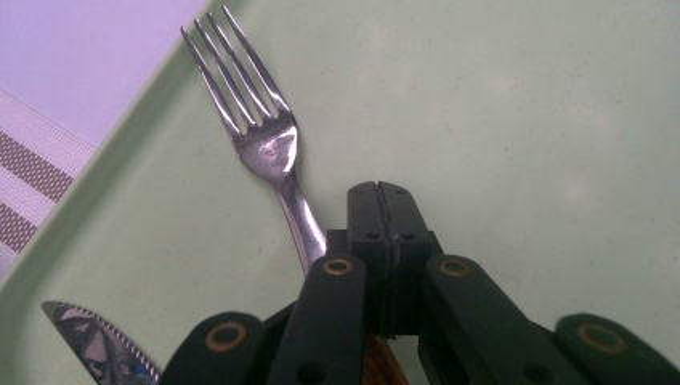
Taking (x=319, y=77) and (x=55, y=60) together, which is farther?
(x=55, y=60)

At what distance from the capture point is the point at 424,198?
0.377 feet

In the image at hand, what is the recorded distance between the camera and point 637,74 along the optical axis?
117mm

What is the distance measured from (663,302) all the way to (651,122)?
0.184 feet

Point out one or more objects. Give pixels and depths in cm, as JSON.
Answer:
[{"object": "knife", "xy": [97, 344], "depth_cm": 11.5}]

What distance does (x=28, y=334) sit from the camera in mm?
118

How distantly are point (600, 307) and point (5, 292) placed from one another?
0.186 m

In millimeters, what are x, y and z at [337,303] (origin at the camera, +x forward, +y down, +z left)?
(60, 19, 1)

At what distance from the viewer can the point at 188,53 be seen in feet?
0.439

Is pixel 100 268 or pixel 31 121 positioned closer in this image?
pixel 100 268

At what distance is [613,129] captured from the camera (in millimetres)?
113

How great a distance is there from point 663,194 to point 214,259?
0.144 m

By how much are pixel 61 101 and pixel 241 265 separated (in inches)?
4.46

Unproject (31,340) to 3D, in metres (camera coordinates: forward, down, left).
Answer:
(0.118, 0.050, 0.105)

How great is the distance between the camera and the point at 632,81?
0.381ft

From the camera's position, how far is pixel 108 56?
15.3 cm

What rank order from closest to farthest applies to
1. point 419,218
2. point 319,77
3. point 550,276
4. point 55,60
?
point 419,218
point 550,276
point 319,77
point 55,60

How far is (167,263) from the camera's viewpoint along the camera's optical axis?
0.394ft
